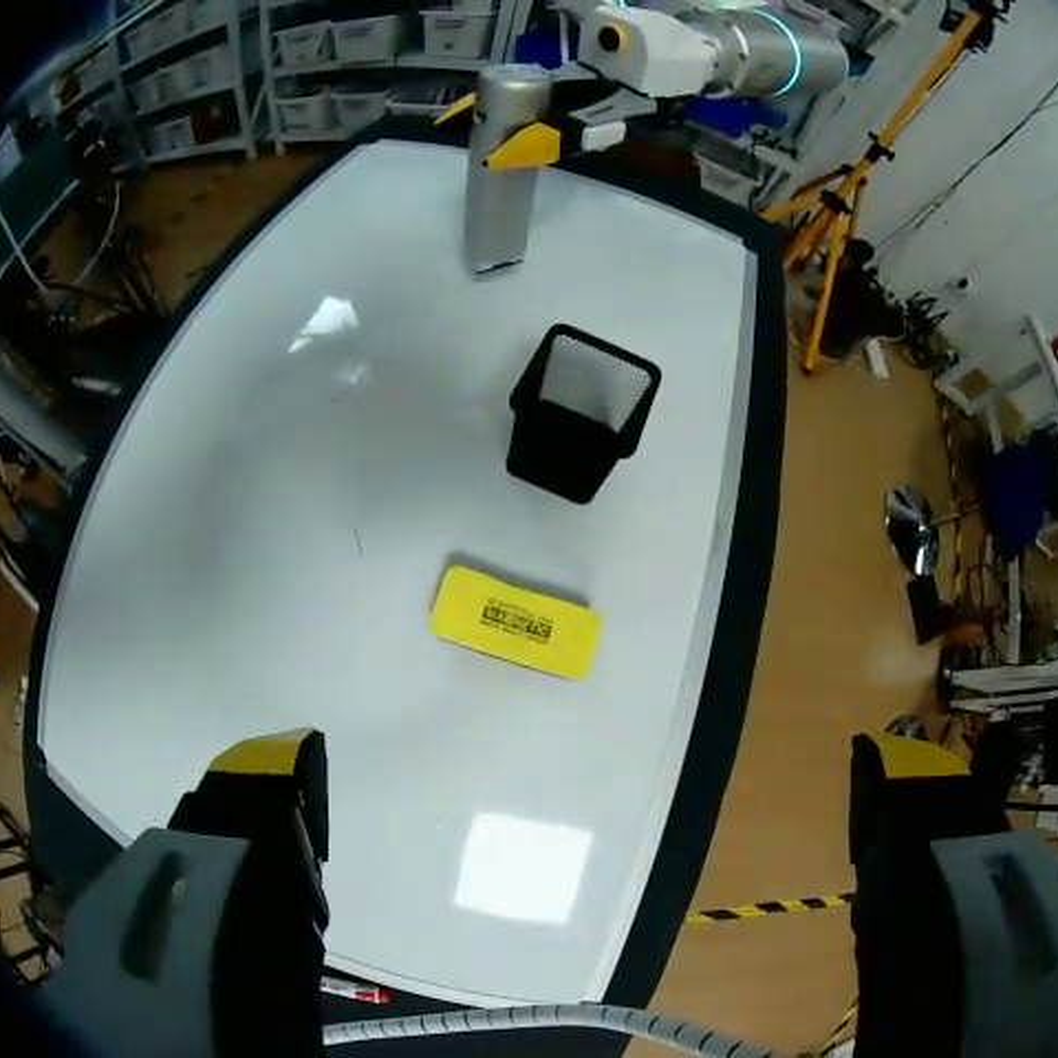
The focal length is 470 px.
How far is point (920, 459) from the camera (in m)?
1.640
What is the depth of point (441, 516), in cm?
32.8
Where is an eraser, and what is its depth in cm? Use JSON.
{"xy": [514, 620], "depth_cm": 29.5}
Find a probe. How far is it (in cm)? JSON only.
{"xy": [501, 197], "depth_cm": 26.6}
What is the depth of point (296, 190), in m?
0.381
